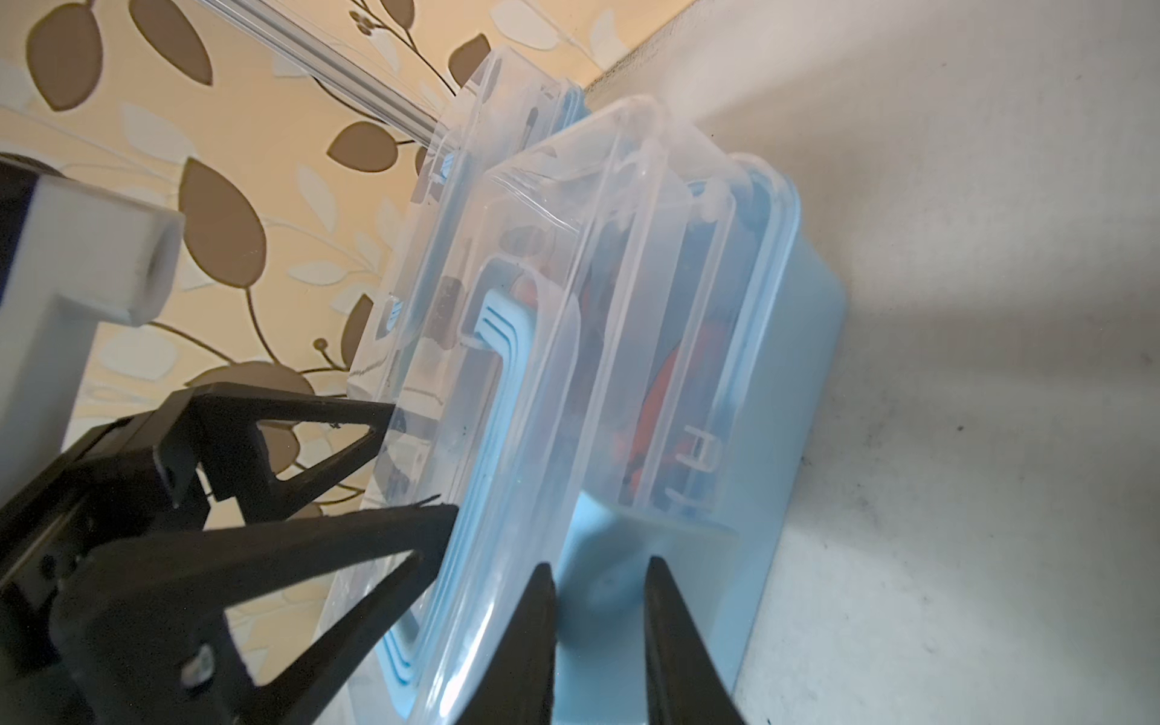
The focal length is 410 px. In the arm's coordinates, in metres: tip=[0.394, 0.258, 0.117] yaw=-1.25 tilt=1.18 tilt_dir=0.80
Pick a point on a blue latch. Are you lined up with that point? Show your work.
Blue latch: at (660, 539)
Going straight down, the gripper lands at: (586, 590)
Offset right in the picture: about 0.013 m
Offset up in the picture: about 0.010 m
Picture right, in the arm's axes = (cos(yaw), sin(yaw)) = (cos(-1.25), sin(-1.25)) = (0.315, -0.949)
Picture up, in the arm's axes = (-sin(yaw), cos(yaw)) = (0.949, 0.315)
Move = offset right * picture right + offset up * picture up = 0.013 * (0.315, -0.949) + 0.010 * (0.949, 0.315) = (0.014, -0.009) m
New position = tip + move = (0.394, 0.258) + (0.014, -0.009) = (0.408, 0.249) m
Distance to move = sqrt(0.014^2 + (-0.009)^2) = 0.017 m
Lined up (within 0.02 m)? 0.017 < 0.02, so yes
